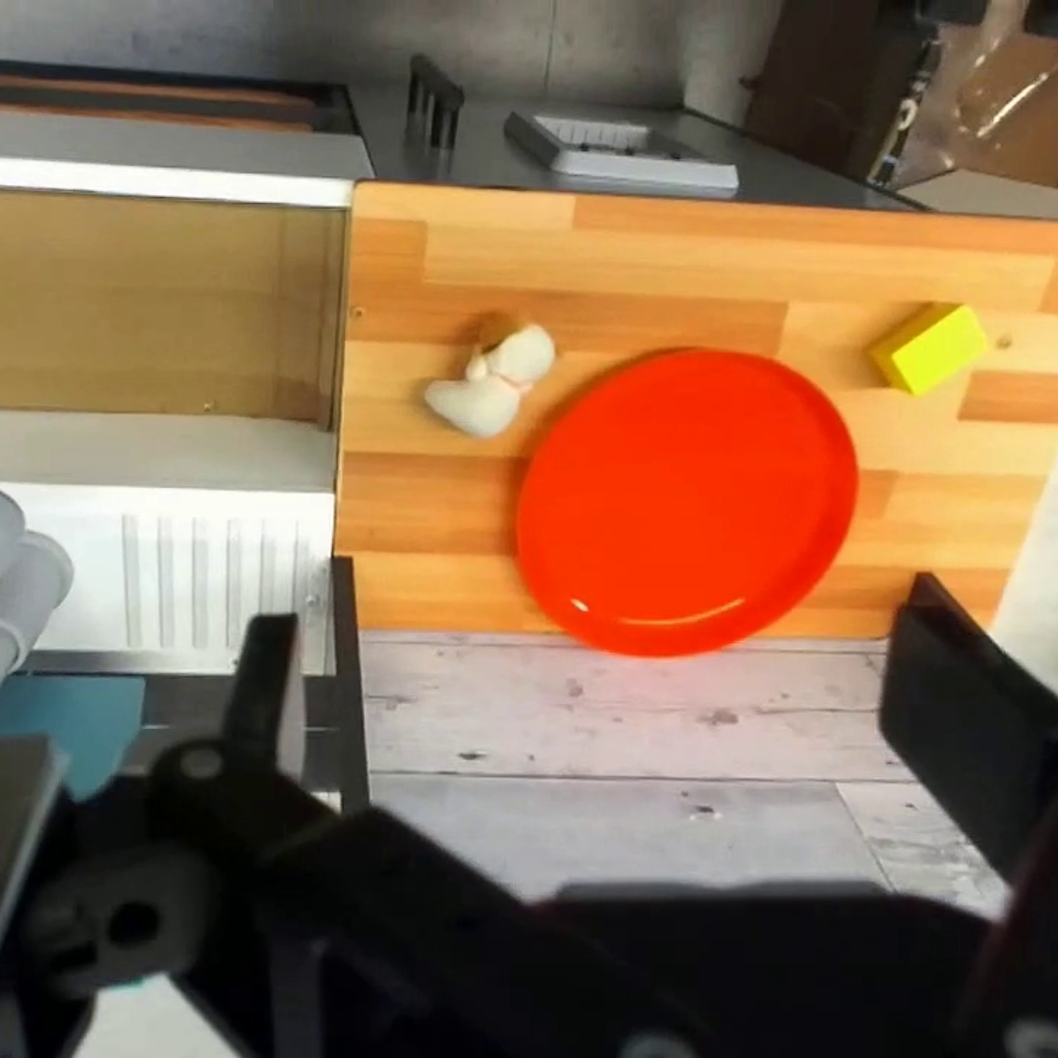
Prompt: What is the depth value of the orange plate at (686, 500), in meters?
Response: It's 0.591 meters away.

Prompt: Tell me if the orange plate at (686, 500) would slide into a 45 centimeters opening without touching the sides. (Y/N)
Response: Y

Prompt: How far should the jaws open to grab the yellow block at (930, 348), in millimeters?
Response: I'd put it at 38 millimeters.

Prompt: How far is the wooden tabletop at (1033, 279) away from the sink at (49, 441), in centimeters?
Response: My estimate is 53.8 centimeters.

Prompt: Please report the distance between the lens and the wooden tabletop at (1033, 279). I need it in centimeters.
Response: The depth is 55.5 centimeters.

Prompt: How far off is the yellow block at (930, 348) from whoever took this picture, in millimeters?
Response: Approximately 550 millimeters.

